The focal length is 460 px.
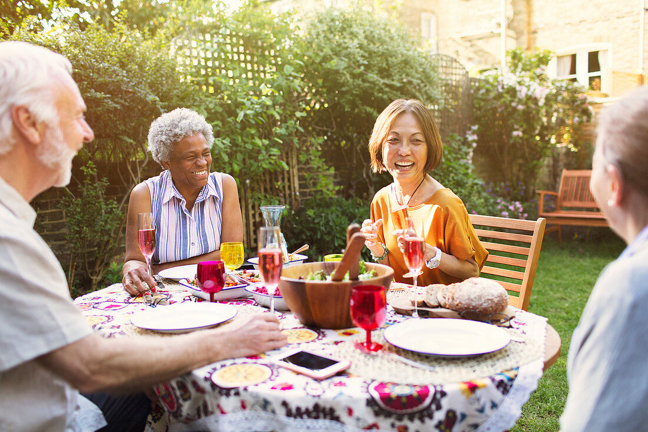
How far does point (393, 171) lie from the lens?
266 centimetres

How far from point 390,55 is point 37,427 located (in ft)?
20.3

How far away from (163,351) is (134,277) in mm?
953

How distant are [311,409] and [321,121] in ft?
18.5

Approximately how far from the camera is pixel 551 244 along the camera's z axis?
25.7 feet

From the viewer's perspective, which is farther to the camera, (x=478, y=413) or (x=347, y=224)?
(x=347, y=224)

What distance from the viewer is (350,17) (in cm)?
623

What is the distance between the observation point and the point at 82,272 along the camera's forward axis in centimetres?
434

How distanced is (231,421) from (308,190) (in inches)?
209

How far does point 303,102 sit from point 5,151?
516 centimetres

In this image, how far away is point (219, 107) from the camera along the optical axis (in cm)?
462

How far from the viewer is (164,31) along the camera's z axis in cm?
513

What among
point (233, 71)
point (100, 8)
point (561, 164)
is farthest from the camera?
point (561, 164)

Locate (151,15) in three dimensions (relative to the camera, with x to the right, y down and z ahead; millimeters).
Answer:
(-2777, -3217, 7344)

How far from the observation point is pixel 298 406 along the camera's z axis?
104cm

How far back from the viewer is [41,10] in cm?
470

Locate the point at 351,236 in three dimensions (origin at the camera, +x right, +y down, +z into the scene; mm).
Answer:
(83, 63, 1390)

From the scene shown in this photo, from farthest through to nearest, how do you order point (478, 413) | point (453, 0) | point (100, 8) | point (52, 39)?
1. point (453, 0)
2. point (100, 8)
3. point (52, 39)
4. point (478, 413)

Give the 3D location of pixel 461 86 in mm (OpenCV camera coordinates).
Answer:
(2656, -2491, 8828)

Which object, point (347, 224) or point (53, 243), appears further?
point (347, 224)

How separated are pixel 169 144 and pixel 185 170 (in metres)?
0.18

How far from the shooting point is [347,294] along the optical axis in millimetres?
1407

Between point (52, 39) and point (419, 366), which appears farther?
point (52, 39)
